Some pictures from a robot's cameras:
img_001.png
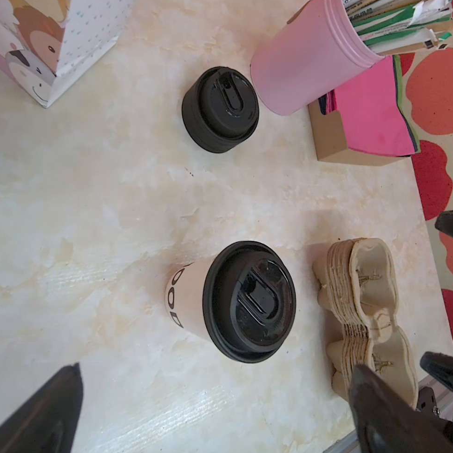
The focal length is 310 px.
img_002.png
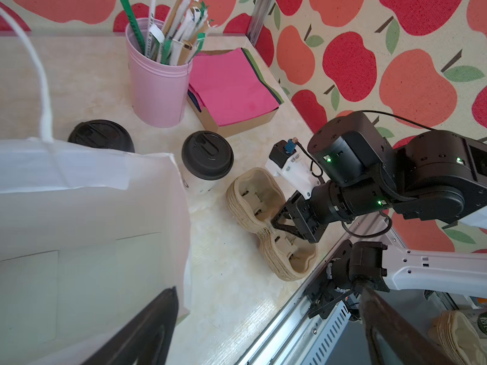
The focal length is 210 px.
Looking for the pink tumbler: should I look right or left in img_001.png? Right
